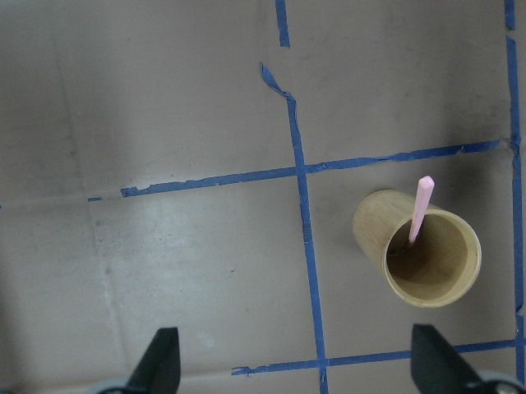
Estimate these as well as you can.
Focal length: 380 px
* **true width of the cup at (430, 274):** 7.5cm
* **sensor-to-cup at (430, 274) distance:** 35.8cm
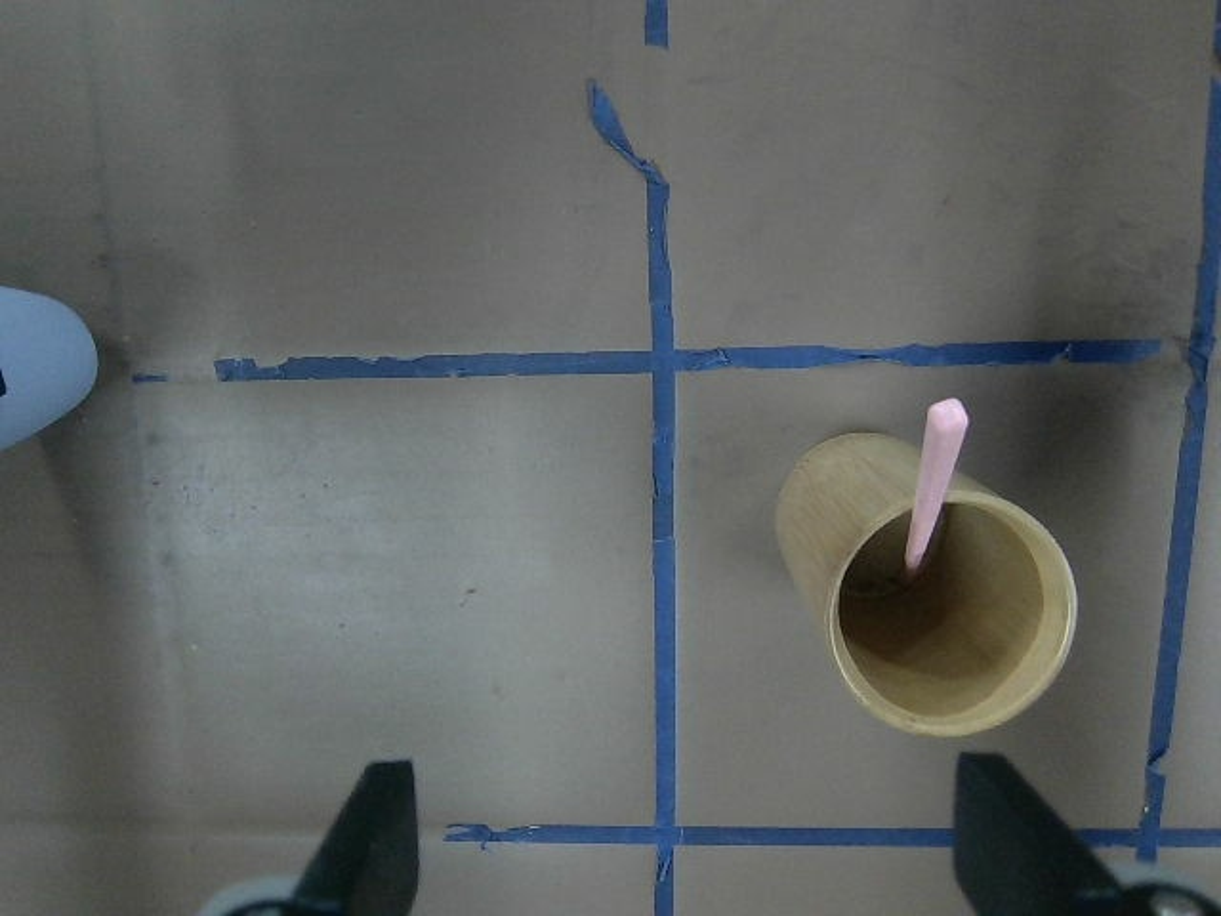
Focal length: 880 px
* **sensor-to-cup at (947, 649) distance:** 33.7cm
